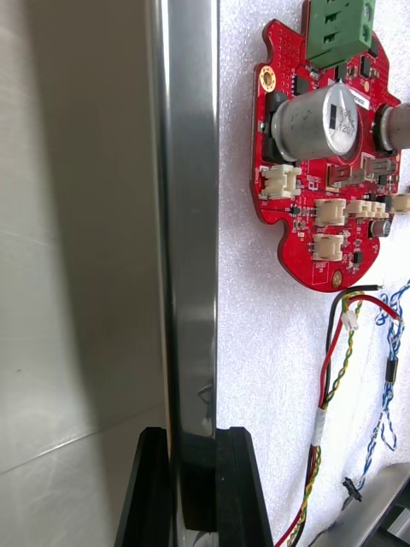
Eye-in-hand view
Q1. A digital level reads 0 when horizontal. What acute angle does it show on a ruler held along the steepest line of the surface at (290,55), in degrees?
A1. About 5°

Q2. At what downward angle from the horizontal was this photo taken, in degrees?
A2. About 48°

